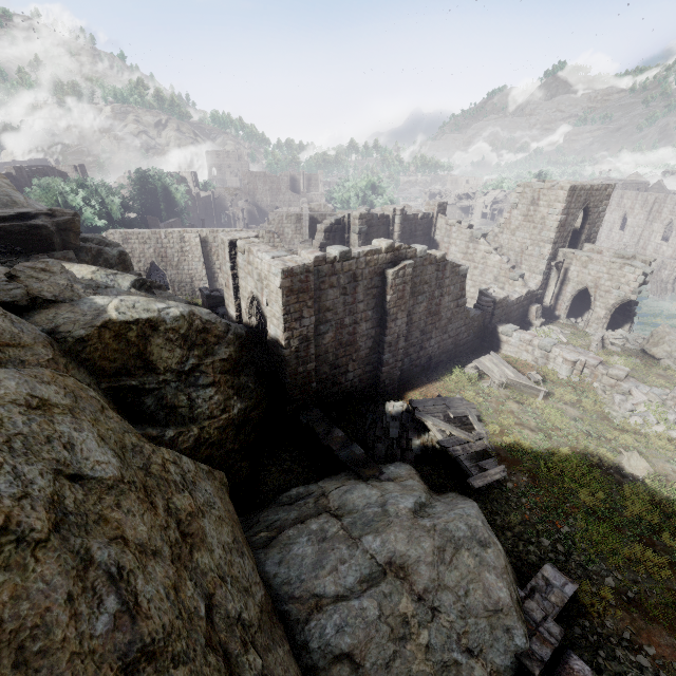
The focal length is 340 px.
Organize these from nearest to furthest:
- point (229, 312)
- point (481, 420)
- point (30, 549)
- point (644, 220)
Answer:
point (30, 549) → point (481, 420) → point (229, 312) → point (644, 220)

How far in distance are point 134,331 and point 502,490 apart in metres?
12.5

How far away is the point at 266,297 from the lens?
12.3 meters

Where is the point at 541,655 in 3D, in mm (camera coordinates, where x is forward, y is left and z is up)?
(6922, -4164, -6500)

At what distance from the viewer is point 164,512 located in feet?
18.8

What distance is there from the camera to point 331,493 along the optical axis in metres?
10.1

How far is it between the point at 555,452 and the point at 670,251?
50709 millimetres

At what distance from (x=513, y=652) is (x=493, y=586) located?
3.57ft

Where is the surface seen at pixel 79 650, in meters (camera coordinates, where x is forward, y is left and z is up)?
(3.25, 2.48, -3.00)

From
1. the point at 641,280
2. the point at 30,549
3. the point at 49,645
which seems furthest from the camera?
the point at 641,280

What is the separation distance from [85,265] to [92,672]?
12.4 m

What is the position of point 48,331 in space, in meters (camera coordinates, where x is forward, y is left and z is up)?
(7.71, 6.62, 0.16)

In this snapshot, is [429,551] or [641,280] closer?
[429,551]

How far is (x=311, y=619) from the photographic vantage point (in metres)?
7.12

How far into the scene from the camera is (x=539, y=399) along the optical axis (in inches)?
642

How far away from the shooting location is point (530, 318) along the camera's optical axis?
957 inches

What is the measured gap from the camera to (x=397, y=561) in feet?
26.0

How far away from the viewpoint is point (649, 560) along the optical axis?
30.3 feet

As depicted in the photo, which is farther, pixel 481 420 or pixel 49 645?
pixel 481 420

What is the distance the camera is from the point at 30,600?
3.20 m

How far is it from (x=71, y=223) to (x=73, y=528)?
15.8 metres

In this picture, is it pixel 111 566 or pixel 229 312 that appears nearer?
pixel 111 566

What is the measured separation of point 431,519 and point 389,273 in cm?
910
